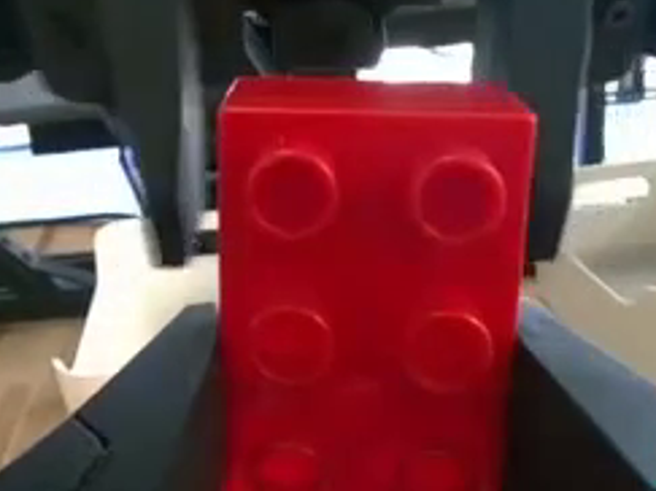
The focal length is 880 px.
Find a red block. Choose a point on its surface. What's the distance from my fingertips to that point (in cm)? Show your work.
Where the fingertips would meet: pixel (347, 341), depth ≈ 10.9 cm
Red block: pixel (371, 171), depth ≈ 8.8 cm
Ahead = object depth - fingertip depth = 8.8 - 10.9 = -2.1 cm
Right of the fingertips ≈ 0.0 cm
Down from the fingertips ≈ -2.1 cm
Straight-line distance = sqrt(ahead^2 + right^2 + down^2) = sqrt((-2.1)^2 + 0.0^2 + (-2.1)^2) = 3.0 cm
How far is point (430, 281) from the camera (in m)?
0.089
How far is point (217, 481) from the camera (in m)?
0.092
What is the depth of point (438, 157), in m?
0.086
